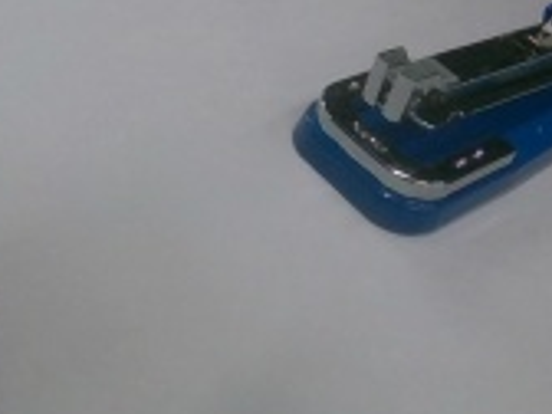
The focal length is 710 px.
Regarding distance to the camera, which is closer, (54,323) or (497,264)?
(54,323)

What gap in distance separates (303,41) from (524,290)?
128 mm

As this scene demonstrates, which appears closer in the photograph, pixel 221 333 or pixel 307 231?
pixel 221 333

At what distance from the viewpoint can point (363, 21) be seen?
300mm

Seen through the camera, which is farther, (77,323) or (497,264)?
(497,264)

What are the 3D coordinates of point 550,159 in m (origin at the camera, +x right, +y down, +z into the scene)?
(0.093, -0.016, 0.252)

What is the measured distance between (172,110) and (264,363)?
0.322 feet

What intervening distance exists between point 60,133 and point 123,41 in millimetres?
56

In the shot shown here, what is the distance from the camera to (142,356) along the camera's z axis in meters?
0.165

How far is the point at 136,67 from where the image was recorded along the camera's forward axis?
24.6cm

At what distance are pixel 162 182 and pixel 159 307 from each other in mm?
46

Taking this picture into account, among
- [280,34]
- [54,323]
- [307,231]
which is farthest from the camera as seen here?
[280,34]

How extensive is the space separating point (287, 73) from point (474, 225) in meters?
0.087

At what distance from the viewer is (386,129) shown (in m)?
0.223

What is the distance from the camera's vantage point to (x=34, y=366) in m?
0.157

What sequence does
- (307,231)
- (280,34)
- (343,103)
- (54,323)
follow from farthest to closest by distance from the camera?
1. (280,34)
2. (343,103)
3. (307,231)
4. (54,323)

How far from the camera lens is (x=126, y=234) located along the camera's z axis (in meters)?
0.192

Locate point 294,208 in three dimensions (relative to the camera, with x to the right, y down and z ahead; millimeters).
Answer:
(5, 1, 213)

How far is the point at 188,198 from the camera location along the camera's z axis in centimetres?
20.7

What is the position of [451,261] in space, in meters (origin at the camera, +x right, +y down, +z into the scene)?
(0.051, 0.016, 0.211)

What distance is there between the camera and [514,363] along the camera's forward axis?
18.8 cm

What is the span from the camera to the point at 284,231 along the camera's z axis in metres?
0.205

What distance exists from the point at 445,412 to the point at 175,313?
0.070m
